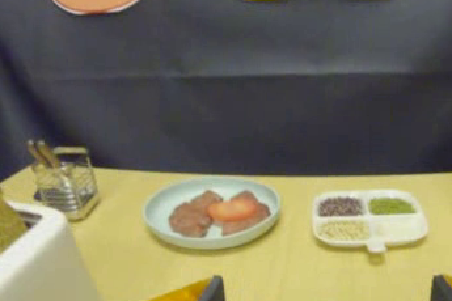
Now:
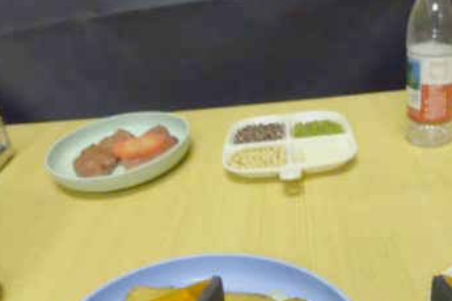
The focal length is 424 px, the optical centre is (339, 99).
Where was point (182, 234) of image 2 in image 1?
[285, 295]
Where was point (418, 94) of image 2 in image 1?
out of view
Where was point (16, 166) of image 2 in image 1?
[103, 212]
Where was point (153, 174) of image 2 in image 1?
[251, 238]
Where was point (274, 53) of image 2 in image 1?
[346, 127]
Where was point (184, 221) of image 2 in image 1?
[284, 283]
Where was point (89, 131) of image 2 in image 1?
[180, 189]
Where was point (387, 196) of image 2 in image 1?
out of view
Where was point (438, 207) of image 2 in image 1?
out of view
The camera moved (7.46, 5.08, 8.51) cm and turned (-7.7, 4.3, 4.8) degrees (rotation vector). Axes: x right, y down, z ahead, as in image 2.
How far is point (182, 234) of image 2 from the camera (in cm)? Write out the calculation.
Same point in image 1: (285, 295)
Lens distortion: too large to triangulate
Depth by eye ≈ 36.3 cm
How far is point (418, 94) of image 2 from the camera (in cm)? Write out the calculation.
Same point in image 1: out of view, so can't triangulate
Depth by eye ≈ 51.0 cm
